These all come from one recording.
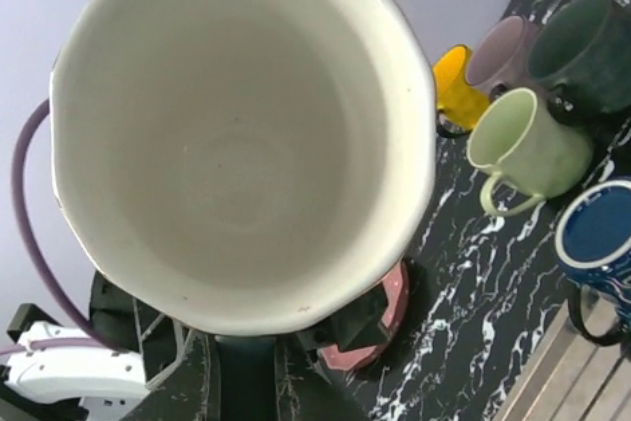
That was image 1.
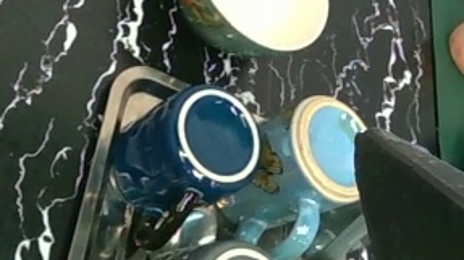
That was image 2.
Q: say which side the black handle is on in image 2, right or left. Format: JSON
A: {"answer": "left"}
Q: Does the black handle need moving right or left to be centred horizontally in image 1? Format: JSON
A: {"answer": "left"}
